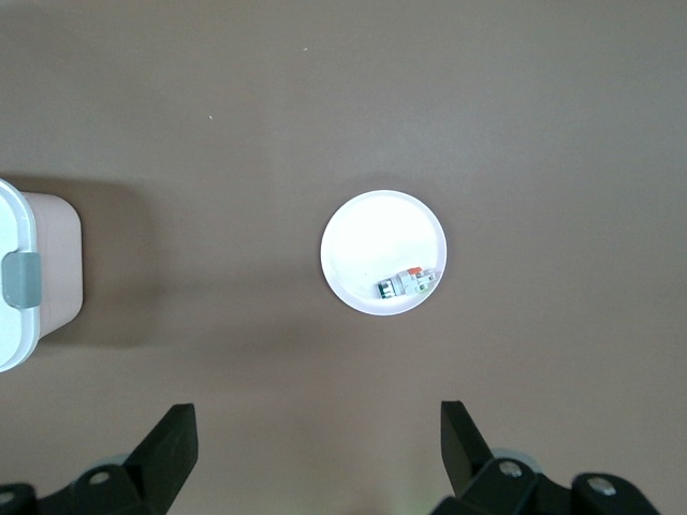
So is the spot at pixel (x=240, y=130) further from the camera than 100 cm, would you say? Return a boolean.
false

What's the depth to the spot at pixel (x=222, y=218)?
62.0 cm

What is the distance between the spot at pixel (x=563, y=219) and the spot at pixel (x=240, y=130), measured point to point?
49.7 cm

Range to the spot at pixel (x=113, y=352)?
64.5 cm

I need to know if the spot at pixel (x=57, y=21) is closer than 100 cm to the camera. Return a boolean.
true

For this image, determine the depth of the spot at pixel (x=151, y=395).
65.4 cm

Judge whether the spot at pixel (x=563, y=219) lies more than 100 cm away from the camera. Return a boolean.
false

